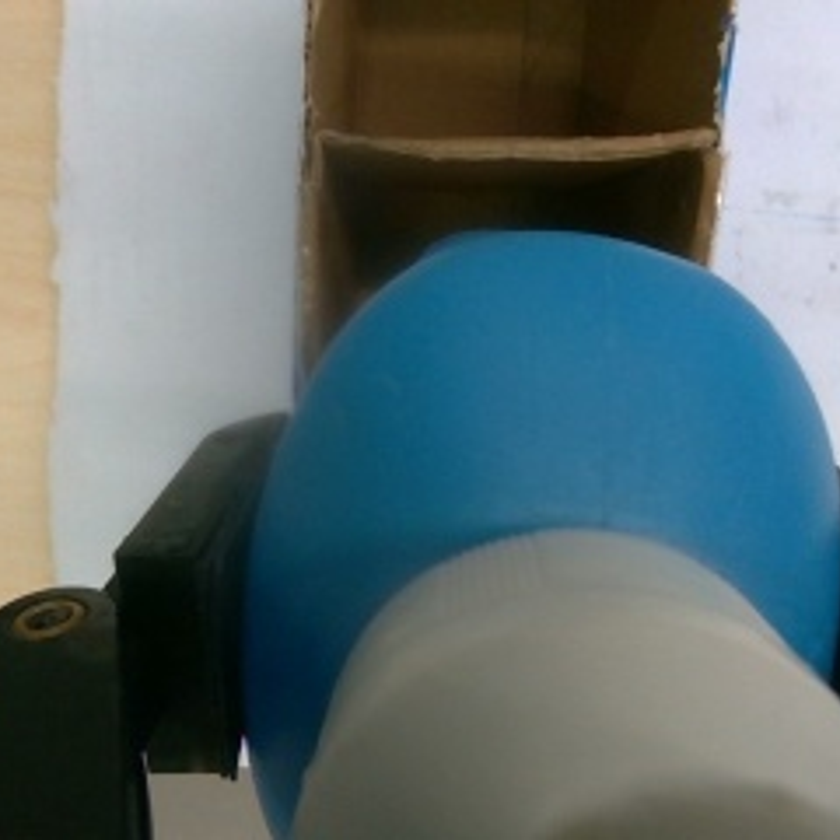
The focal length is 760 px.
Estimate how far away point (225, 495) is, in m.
0.09
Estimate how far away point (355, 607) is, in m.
0.07
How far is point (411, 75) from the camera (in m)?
0.33
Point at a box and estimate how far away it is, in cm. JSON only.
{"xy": [509, 113], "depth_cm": 32.8}
